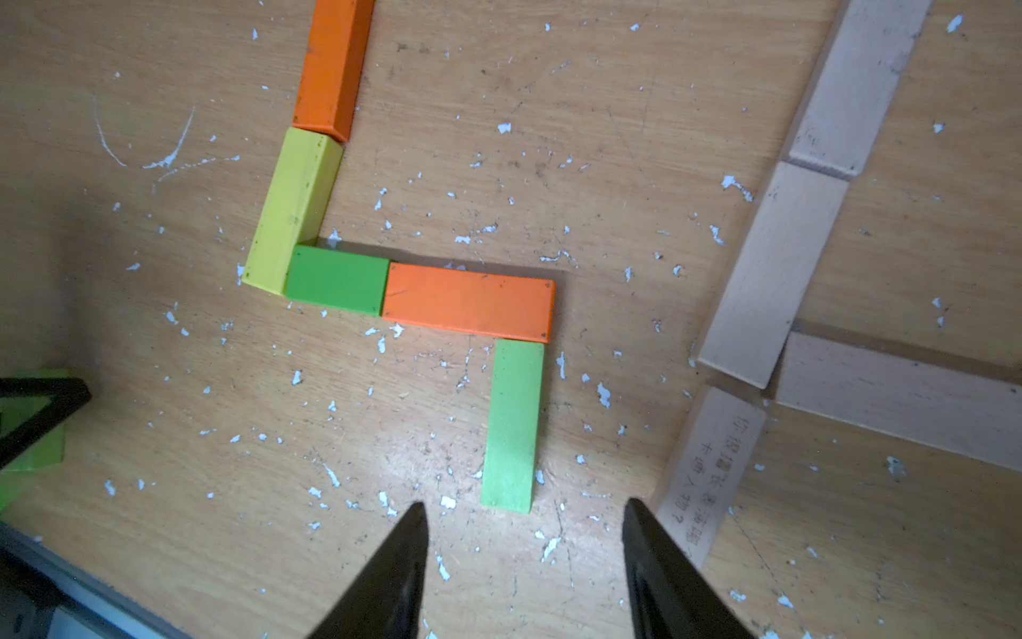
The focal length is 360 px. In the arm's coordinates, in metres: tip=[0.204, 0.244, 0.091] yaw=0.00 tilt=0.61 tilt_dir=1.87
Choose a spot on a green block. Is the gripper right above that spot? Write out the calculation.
Green block: pixel (509, 467)
Where the gripper would land: (554, 446)
Error right in the image ≈ -0.021 m
Error up in the image ≈ -0.007 m
Image right, in the arm's axes = (cos(yaw), sin(yaw)) = (cos(0.00), sin(0.00)) = (1.000, 0.000)
Image up, in the arm's axes = (-sin(yaw), cos(yaw)) = (0.000, 1.000)
Move = error right * image right + error up * image up = -0.021 * (1.000, 0.000) + (-0.007) * (0.000, 1.000) = (-0.021, -0.007) m
New position = tip + move = (0.204, 0.244) + (-0.021, -0.007) = (0.183, 0.237) m
Length of the move = sqrt((-0.021)^2 + (-0.007)^2) = 0.022 m
Lined up (within 0.02 m)? 0.022 >= 0.02, so no
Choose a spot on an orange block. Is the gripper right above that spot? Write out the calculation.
Orange block: pixel (438, 298)
Where the gripper would land: (554, 446)
Error right in the image ≈ -0.058 m
Error up in the image ≈ 0.069 m
Image right, in the arm's axes = (cos(yaw), sin(yaw)) = (cos(0.00), sin(0.00)) = (1.000, 0.000)
Image up, in the arm's axes = (-sin(yaw), cos(yaw)) = (0.000, 1.000)
Move = error right * image right + error up * image up = -0.058 * (1.000, 0.000) + 0.069 * (0.000, 1.000) = (-0.058, 0.069) m
New position = tip + move = (0.204, 0.244) + (-0.058, 0.069) = (0.146, 0.313) m
Length of the move = sqrt((-0.058)^2 + 0.069^2) = 0.090 m
Lined up (within 0.02 m)? 0.090 >= 0.02, so no
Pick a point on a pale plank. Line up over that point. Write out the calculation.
Pale plank: pixel (906, 402)
Where the gripper would land: (554, 446)
Error right in the image ≈ 0.140 m
Error up in the image ≈ 0.025 m
Image right, in the arm's axes = (cos(yaw), sin(yaw)) = (cos(0.00), sin(0.00)) = (1.000, 0.000)
Image up, in the arm's axes = (-sin(yaw), cos(yaw)) = (0.000, 1.000)
Move = error right * image right + error up * image up = 0.140 * (1.000, 0.000) + 0.025 * (0.000, 1.000) = (0.140, 0.025) m
New position = tip + move = (0.204, 0.244) + (0.140, 0.025) = (0.344, 0.269) m
Length of the move = sqrt(0.140^2 + 0.025^2) = 0.142 m
Lined up to begin with (within 0.02 m)? 0.142 >= 0.02, so no
